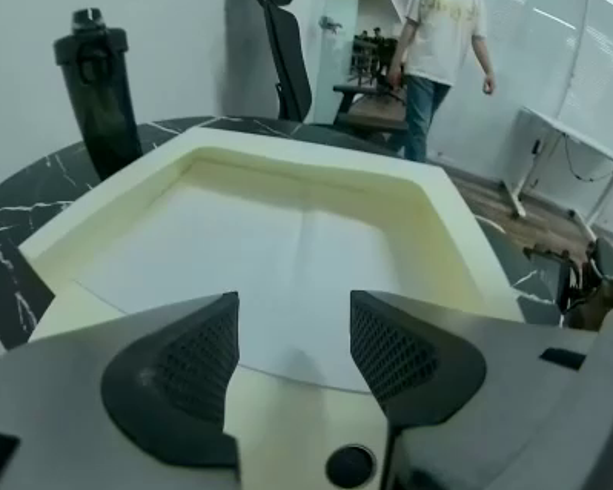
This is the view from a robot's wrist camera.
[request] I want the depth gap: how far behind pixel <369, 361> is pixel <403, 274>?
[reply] 117 millimeters
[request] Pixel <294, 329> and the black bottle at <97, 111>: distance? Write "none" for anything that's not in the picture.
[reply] 316 millimeters
